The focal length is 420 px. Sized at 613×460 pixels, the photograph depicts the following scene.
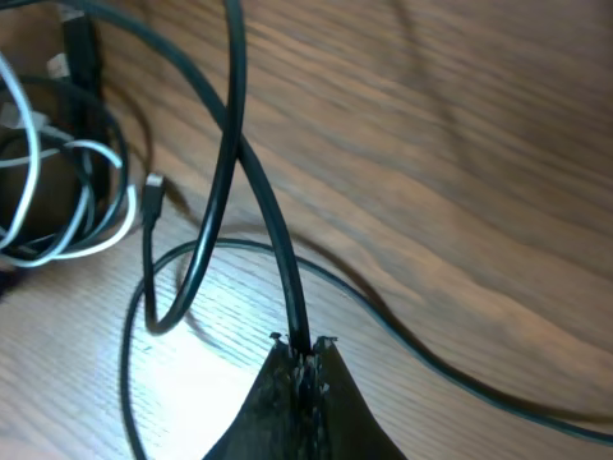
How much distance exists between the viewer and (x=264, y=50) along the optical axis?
0.205 meters

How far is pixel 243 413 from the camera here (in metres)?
0.068

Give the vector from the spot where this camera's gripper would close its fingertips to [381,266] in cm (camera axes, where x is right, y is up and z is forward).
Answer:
(3.9, 1.7, 10.8)

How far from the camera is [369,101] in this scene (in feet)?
0.654

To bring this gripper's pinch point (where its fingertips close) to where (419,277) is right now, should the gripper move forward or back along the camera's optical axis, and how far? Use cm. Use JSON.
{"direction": "forward", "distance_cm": 10.6}

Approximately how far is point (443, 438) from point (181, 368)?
139 millimetres

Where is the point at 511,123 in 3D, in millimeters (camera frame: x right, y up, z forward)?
(93, 49, 191)

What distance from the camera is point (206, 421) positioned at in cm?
22.3

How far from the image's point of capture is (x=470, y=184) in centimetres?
19.5

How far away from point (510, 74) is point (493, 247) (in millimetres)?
79

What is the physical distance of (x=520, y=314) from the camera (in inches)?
7.67

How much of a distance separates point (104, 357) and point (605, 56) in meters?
0.290

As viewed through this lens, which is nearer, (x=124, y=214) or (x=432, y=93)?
(x=432, y=93)

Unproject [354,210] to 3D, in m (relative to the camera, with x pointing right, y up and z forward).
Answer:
(0.023, 0.010, 0.204)

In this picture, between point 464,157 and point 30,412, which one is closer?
point 464,157

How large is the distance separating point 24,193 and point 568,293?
0.281m

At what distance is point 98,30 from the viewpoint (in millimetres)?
218

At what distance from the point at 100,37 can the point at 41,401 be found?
0.211 meters

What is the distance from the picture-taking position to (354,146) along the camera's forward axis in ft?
0.662

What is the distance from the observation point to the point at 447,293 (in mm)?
199

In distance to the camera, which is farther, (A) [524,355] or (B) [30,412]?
(B) [30,412]

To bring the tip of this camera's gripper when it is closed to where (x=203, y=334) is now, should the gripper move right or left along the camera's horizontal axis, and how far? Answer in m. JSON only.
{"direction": "left", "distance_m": 0.052}

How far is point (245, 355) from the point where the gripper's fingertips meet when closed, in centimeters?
12.9

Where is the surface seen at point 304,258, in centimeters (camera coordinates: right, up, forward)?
(-0.1, -1.4, 20.9)

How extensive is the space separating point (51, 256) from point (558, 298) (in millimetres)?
257
